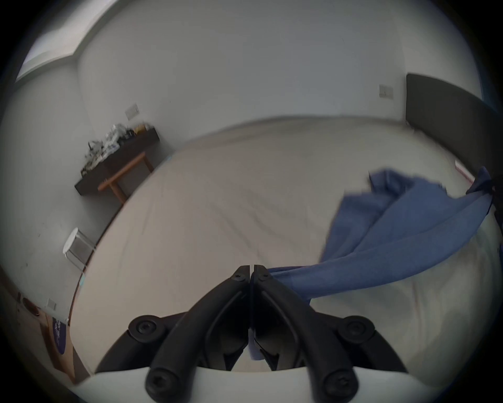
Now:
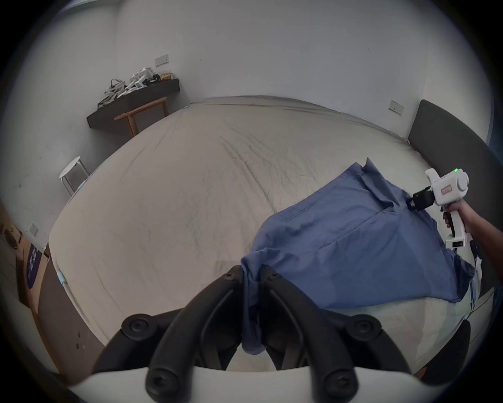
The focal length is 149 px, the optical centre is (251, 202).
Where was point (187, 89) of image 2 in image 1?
[166, 135]
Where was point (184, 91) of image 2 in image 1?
[163, 139]
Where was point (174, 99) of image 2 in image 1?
[156, 150]
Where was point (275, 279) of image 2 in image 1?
on the gripper
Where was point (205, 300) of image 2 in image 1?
on the gripper
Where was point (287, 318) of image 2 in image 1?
on the gripper
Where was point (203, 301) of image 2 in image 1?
on the gripper
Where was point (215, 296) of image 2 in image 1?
on the gripper
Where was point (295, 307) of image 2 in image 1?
on the gripper
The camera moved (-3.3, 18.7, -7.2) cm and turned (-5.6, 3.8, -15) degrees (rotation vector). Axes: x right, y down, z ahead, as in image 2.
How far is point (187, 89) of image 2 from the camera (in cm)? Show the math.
In image 1: (166, 135)
Lens distortion: too large to triangulate
Estimated depth ~ 105.3 cm
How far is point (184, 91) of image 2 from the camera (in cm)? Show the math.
In image 1: (163, 139)
Lens distortion: too large to triangulate
Estimated depth ~ 107.3 cm
